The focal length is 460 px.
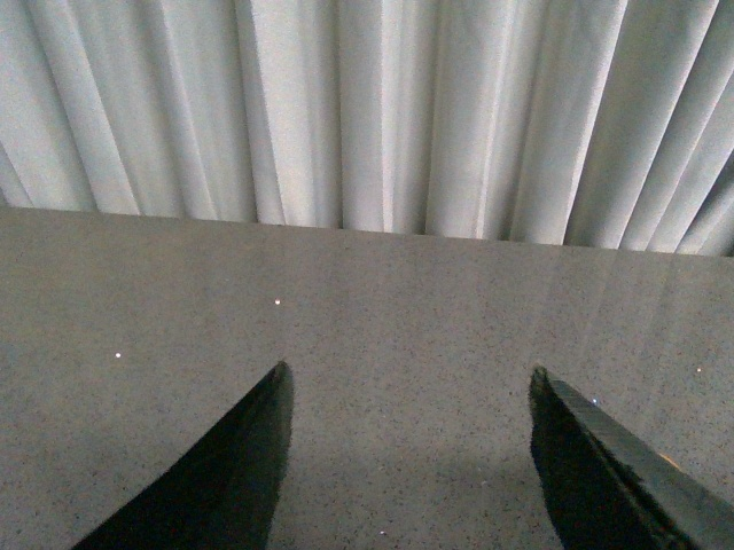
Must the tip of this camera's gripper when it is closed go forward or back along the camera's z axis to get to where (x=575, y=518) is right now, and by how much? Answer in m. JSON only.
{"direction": "back", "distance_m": 0.022}

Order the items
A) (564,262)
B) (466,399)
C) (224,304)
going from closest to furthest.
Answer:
1. (466,399)
2. (224,304)
3. (564,262)

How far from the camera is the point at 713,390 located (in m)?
0.43

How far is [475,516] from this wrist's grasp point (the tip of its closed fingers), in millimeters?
273

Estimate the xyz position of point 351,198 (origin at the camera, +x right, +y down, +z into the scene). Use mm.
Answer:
(-23, -125, 689)

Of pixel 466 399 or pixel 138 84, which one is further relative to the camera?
pixel 138 84

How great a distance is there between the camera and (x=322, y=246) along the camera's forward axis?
0.68 meters

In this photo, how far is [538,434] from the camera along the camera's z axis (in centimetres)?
9.3

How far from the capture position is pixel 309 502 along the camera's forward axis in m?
0.33

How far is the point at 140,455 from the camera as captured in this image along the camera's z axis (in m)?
0.36

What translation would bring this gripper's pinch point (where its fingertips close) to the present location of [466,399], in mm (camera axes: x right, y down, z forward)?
(82, 86, 317)

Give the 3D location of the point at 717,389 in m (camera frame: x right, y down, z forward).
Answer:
(0.337, 0.103, 0.435)

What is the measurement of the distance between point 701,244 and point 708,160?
0.15m

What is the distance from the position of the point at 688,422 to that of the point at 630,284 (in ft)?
0.79

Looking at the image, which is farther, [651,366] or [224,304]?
[224,304]

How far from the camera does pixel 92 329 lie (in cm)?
49.8

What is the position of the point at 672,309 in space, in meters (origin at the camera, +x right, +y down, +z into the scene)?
(0.372, 0.034, 0.551)

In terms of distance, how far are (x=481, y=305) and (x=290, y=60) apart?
391mm

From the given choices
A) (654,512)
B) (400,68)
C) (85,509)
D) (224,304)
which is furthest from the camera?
(400,68)

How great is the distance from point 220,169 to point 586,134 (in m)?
0.52

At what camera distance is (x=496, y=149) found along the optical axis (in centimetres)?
64.2

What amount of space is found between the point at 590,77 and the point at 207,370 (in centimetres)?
54.9

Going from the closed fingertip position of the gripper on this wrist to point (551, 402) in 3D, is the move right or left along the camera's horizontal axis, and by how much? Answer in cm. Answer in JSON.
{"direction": "right", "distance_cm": 2.6}

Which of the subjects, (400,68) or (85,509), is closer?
(85,509)

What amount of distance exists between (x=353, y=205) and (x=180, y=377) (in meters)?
0.37

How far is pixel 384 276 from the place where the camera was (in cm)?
60.4

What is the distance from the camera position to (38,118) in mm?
664
